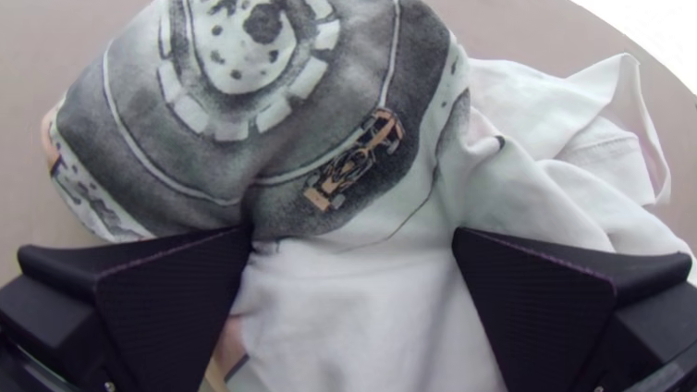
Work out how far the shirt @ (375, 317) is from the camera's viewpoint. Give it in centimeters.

9.2

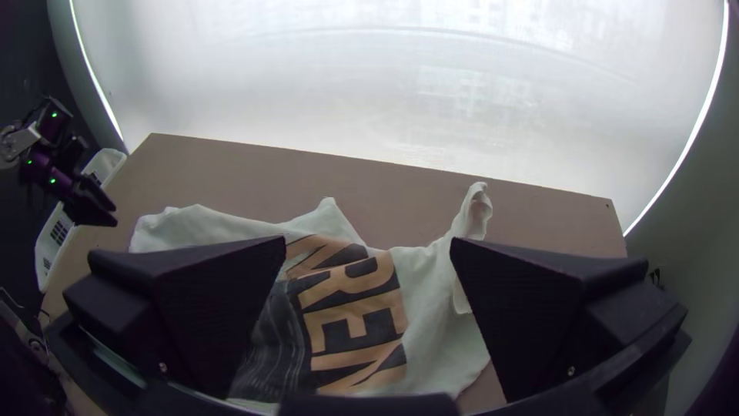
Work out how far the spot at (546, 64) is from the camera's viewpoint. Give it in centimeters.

34.9

